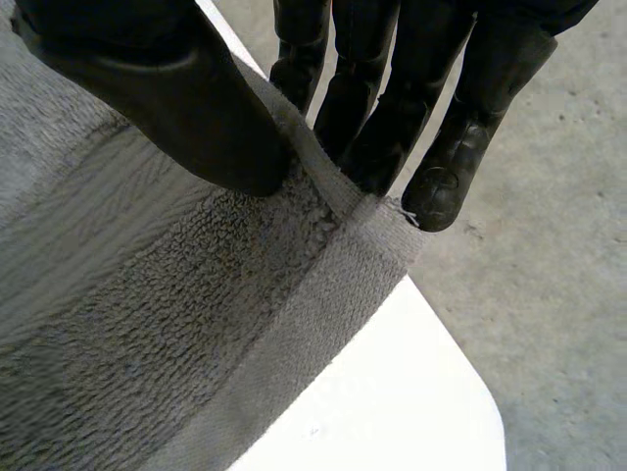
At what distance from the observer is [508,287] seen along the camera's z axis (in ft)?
1.66

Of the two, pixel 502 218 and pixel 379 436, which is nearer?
pixel 379 436

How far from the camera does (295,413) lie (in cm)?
23.7

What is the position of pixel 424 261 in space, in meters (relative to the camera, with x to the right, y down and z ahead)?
(0.161, 0.041, 0.544)

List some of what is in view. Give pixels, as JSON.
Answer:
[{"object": "hem band", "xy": [294, 343]}]

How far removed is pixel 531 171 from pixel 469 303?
19.1 cm

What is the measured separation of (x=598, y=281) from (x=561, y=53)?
0.887 ft

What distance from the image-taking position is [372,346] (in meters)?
0.35

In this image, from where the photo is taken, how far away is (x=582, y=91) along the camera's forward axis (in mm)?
429

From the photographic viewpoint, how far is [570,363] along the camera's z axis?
0.50m

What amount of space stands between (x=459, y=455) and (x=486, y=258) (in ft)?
0.81

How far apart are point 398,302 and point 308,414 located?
24.9cm

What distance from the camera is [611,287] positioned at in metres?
0.46

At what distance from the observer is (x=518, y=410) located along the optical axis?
0.54 metres

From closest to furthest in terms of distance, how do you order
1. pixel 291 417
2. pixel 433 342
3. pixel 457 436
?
pixel 291 417
pixel 457 436
pixel 433 342

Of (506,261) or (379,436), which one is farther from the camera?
(506,261)

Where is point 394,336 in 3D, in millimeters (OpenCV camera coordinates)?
(88, 109, 404)

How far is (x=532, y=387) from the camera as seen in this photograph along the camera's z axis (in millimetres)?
522
